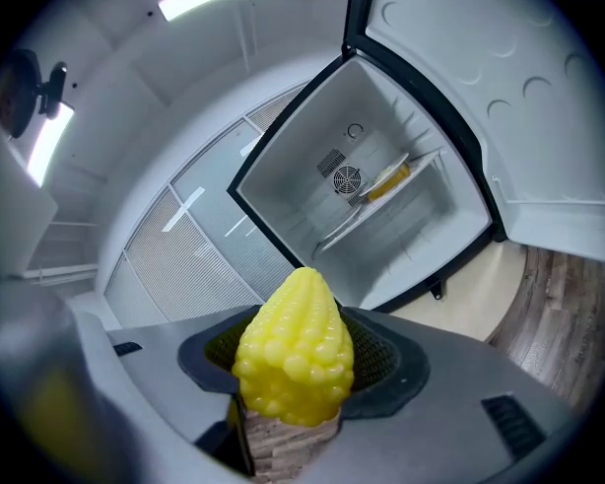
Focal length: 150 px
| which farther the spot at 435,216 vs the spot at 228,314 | the spot at 435,216 |
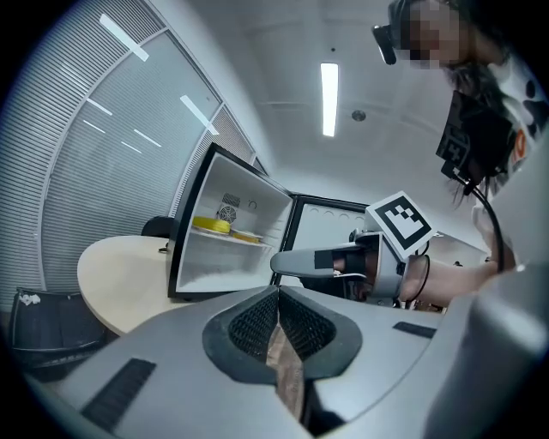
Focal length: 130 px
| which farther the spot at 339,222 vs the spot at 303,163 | the spot at 303,163 |
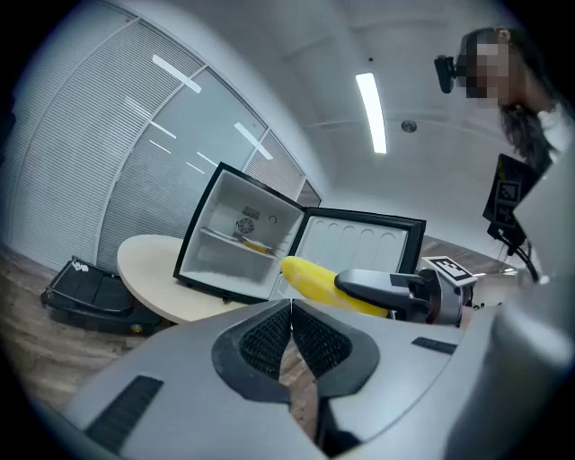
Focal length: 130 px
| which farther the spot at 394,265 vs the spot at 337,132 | the spot at 337,132 |
